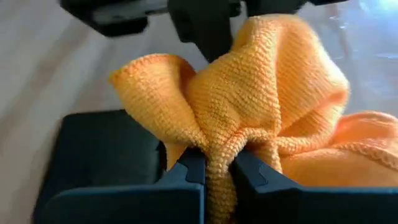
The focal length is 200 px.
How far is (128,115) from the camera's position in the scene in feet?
0.456

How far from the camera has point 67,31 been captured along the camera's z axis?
0.185 m

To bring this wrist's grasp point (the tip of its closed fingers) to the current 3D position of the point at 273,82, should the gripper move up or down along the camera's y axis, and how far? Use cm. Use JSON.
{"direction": "up", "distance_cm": 3.1}

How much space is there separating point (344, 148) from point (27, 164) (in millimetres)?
184

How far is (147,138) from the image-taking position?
129 millimetres

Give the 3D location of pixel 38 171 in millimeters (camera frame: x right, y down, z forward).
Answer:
(-103, 38, 126)

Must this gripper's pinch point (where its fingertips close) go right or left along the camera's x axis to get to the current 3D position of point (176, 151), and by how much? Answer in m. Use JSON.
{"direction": "left", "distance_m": 0.020}

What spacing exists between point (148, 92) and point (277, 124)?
56mm

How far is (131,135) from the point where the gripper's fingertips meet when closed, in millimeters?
59

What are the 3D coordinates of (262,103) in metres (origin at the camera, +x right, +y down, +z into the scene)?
(0.026, -0.003, 0.082)

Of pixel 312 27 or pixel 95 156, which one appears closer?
pixel 95 156

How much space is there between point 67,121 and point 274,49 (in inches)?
5.55

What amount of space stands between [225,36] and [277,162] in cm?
6.8

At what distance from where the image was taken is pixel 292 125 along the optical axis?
3.75 inches

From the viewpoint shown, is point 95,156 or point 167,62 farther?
point 95,156

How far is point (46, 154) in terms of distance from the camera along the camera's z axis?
132 millimetres

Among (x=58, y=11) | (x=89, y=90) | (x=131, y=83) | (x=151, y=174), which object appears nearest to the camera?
(x=131, y=83)

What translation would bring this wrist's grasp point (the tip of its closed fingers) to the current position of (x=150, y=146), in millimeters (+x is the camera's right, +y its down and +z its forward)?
(-42, 3, 17)

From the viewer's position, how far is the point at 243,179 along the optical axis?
7.0cm

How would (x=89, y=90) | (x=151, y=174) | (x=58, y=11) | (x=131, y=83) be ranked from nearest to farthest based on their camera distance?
(x=131, y=83), (x=151, y=174), (x=89, y=90), (x=58, y=11)

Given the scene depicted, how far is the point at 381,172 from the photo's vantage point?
0.278ft

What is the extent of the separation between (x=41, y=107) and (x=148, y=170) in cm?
10.0

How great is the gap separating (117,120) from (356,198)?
13.3cm

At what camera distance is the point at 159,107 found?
8.2 centimetres

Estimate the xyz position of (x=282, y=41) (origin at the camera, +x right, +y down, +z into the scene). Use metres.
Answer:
(0.038, -0.032, 0.092)

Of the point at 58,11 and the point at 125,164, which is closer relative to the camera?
the point at 125,164

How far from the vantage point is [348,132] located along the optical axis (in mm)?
103
